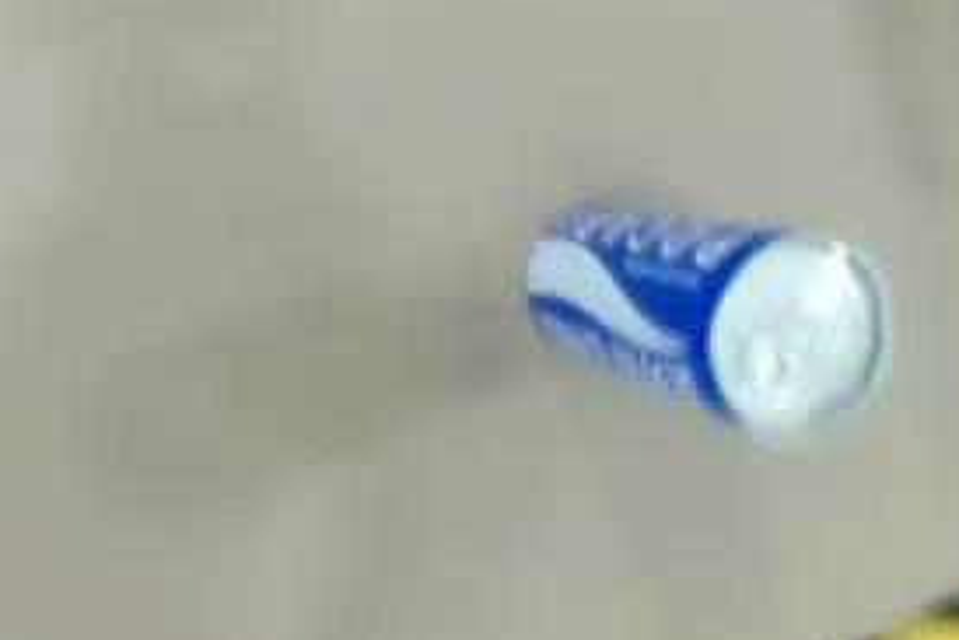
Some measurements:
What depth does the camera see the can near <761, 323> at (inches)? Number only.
11.5
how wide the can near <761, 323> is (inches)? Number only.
1.7
